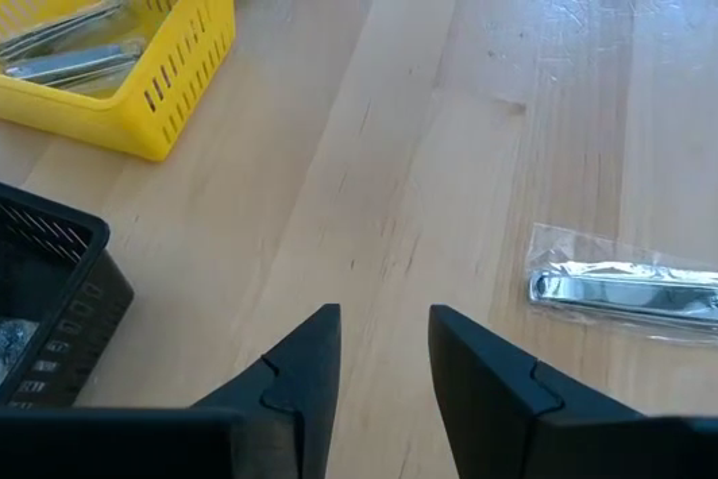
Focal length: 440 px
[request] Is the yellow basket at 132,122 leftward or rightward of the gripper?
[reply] left
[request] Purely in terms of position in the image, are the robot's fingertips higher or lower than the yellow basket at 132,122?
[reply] lower
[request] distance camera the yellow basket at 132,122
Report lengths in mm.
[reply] 178 mm
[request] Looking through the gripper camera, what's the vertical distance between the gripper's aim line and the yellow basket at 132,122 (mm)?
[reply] 43 mm up
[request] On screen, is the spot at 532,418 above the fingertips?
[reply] no
